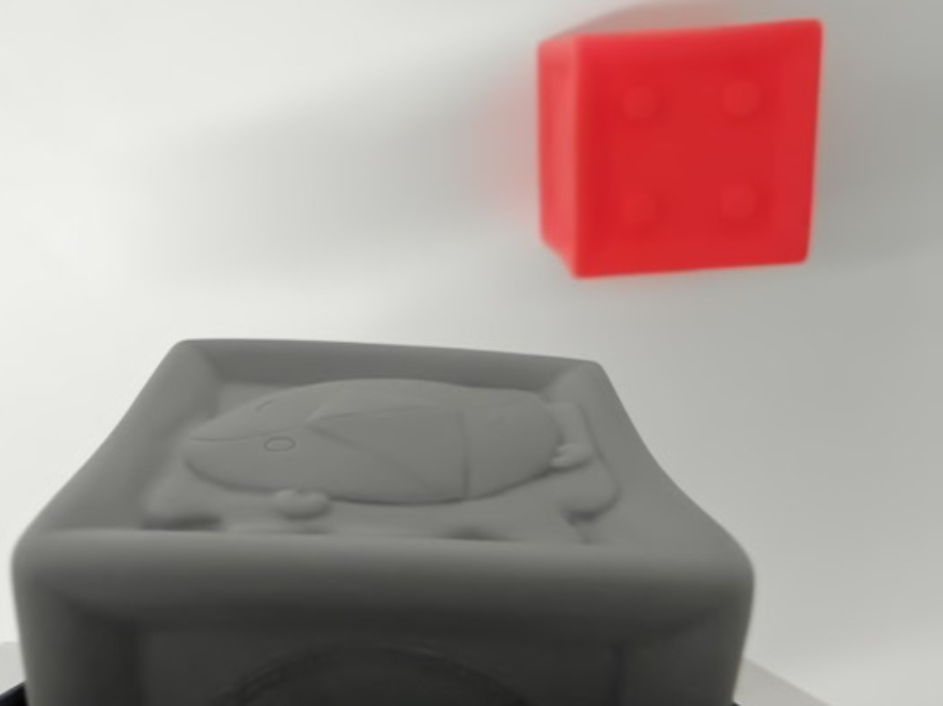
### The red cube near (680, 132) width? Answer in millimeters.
approx. 65 millimetres

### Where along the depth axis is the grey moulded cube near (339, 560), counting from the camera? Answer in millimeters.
approx. 72 millimetres

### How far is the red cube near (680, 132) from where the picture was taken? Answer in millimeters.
approx. 202 millimetres

